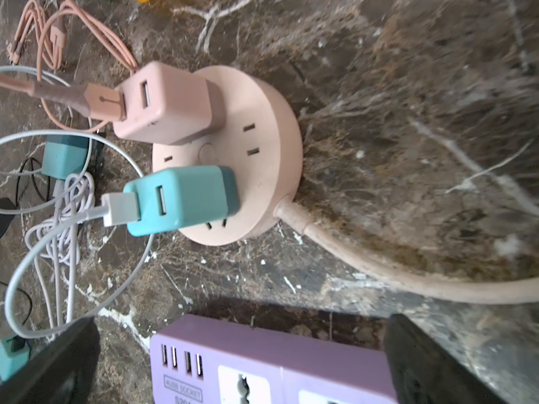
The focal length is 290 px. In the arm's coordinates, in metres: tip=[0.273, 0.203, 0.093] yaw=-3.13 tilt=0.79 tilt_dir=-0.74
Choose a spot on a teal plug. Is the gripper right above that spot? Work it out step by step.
Teal plug: at (186, 195)
Spot straight below the gripper: (327, 267)
Error right in the image ≈ -0.039 m
Error up in the image ≈ 0.039 m
Image right, in the arm's axes = (cos(yaw), sin(yaw)) = (cos(-3.13), sin(-3.13)) = (-1.000, -0.012)
Image up, in the arm's axes = (-sin(yaw), cos(yaw)) = (0.012, -1.000)
Move = error right * image right + error up * image up = -0.039 * (-1.000, -0.012) + 0.039 * (0.012, -1.000) = (0.039, -0.039) m
Goal = tip + move = (0.273, 0.203) + (0.039, -0.039) = (0.312, 0.164) m
Distance to move = sqrt(0.039^2 + (-0.039)^2) = 0.055 m
Lined up (within 0.02 m)? 0.055 >= 0.02, so no
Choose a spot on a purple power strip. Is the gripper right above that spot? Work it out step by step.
Purple power strip: at (232, 375)
Spot straight below the gripper: (327, 267)
Error right in the image ≈ -0.043 m
Error up in the image ≈ -0.055 m
Image right, in the arm's axes = (cos(yaw), sin(yaw)) = (cos(-3.13), sin(-3.13)) = (-1.000, -0.012)
Image up, in the arm's axes = (-sin(yaw), cos(yaw)) = (0.012, -1.000)
Move = error right * image right + error up * image up = -0.043 * (-1.000, -0.012) + (-0.055) * (0.012, -1.000) = (0.042, 0.056) m
Goal = tip + move = (0.273, 0.203) + (0.042, 0.056) = (0.315, 0.259) m
Distance to move = sqrt(0.042^2 + 0.056^2) = 0.070 m
Lined up (within 0.02 m)? 0.070 >= 0.02, so no
